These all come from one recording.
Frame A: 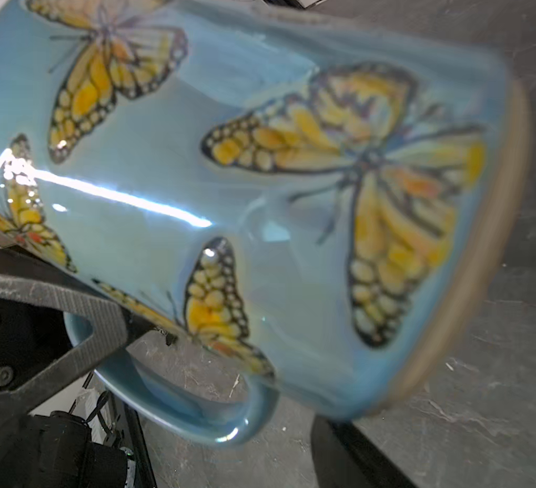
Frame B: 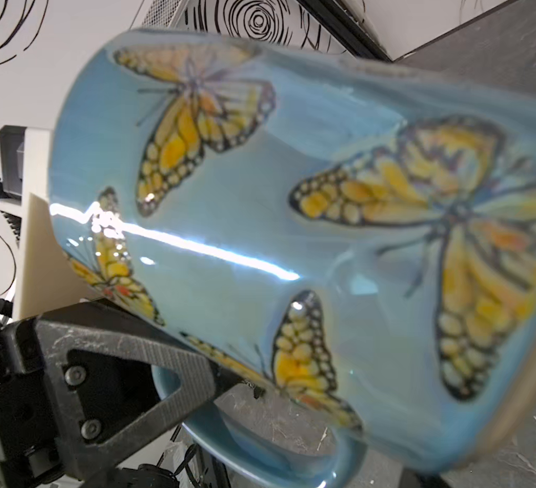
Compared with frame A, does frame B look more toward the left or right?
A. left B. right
A. left
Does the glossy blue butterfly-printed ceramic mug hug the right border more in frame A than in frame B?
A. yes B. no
B. no
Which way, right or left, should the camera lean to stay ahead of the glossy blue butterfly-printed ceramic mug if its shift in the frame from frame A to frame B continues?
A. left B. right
B. right
